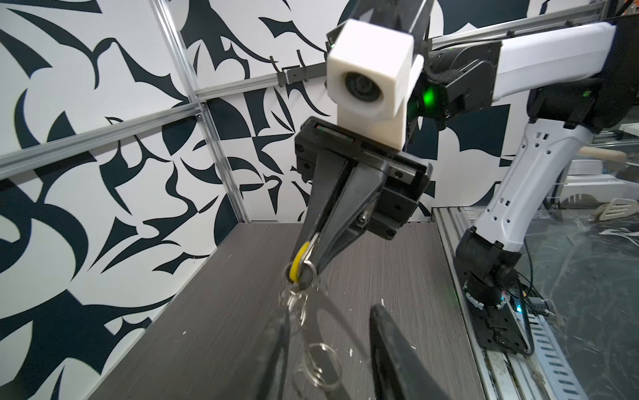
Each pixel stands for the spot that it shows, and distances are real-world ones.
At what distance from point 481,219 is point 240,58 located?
28.31 inches

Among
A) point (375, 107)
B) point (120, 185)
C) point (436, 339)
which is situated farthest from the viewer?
point (120, 185)

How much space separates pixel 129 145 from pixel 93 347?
1.390ft

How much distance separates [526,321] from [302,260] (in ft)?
1.52

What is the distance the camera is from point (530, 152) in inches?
13.56

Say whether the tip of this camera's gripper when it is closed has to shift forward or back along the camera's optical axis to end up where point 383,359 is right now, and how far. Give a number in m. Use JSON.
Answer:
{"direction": "back", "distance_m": 0.021}

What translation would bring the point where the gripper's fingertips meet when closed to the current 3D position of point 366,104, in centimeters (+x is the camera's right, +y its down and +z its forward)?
(2.0, -9.0, 1.3)

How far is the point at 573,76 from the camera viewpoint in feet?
0.89

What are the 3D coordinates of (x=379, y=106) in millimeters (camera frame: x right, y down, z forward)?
(24, -36, 103)

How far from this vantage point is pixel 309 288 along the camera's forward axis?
12.8 cm

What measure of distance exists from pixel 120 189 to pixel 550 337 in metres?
0.92

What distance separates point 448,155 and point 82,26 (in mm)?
922

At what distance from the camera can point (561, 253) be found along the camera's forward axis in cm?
50.6

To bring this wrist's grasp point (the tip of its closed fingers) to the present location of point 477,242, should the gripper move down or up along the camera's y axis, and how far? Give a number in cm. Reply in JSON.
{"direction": "down", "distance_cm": 3.4}

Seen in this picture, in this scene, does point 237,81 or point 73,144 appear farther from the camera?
point 237,81

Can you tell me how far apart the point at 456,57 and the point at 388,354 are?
0.24 m

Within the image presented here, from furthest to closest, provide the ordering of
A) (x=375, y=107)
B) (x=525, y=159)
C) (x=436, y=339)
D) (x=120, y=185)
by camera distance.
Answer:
1. (x=120, y=185)
2. (x=436, y=339)
3. (x=525, y=159)
4. (x=375, y=107)

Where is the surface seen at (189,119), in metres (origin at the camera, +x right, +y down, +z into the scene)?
(-0.447, -0.219, 0.721)

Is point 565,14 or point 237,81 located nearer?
point 565,14

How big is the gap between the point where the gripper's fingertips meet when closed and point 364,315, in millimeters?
434

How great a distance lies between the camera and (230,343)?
47.2cm

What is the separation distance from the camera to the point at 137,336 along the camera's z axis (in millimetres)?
549

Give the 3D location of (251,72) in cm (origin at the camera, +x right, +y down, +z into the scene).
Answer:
(-22.9, -33.1, 66.5)

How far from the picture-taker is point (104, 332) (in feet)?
1.60

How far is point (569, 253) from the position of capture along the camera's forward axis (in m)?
0.50

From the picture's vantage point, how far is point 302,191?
819mm

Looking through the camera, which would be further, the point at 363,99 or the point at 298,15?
the point at 298,15
